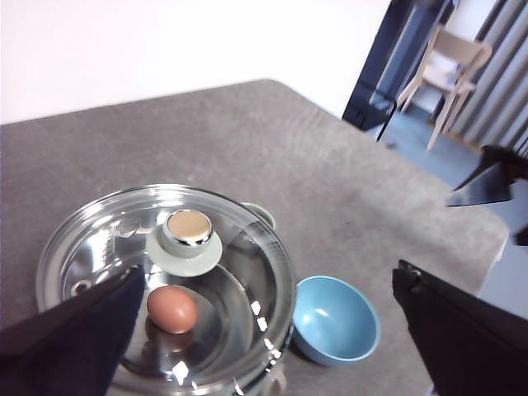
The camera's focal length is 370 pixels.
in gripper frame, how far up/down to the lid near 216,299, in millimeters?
Move the gripper 214 mm down.
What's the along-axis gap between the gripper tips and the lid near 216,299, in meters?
Approx. 0.286 m.
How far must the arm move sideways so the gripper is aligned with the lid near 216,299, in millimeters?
68 mm left, approximately.
